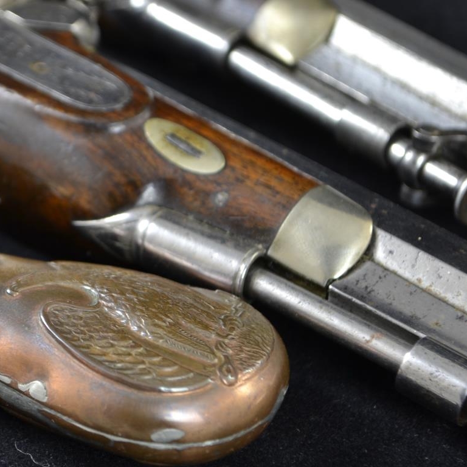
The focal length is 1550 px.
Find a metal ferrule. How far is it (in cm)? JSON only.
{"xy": [176, 246], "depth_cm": 32.9}
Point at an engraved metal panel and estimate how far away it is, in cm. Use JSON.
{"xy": [36, 60], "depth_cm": 35.4}
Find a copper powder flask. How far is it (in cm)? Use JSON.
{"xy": [32, 334], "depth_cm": 29.3}
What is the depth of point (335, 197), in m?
0.330
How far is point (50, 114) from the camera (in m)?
0.344
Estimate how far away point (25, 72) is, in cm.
35.0
